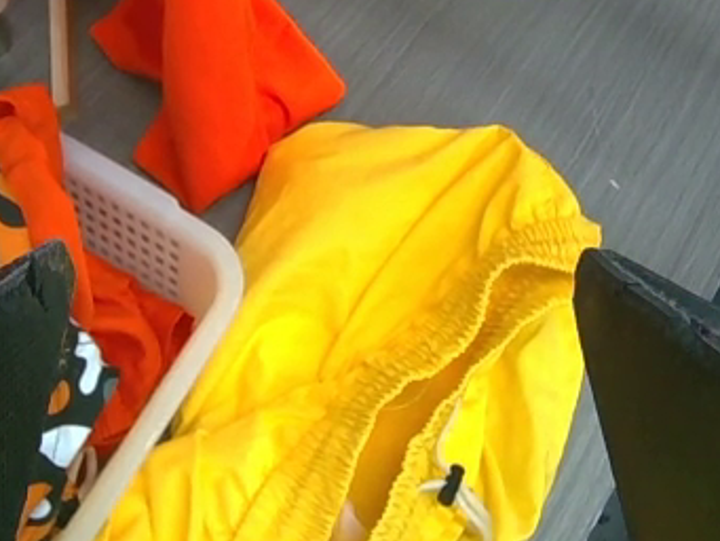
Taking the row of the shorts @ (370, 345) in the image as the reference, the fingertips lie above it.
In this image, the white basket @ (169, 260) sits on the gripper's left.
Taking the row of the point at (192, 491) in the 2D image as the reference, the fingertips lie above it.
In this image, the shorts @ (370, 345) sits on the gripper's right.
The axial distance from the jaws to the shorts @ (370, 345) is 159 millimeters.
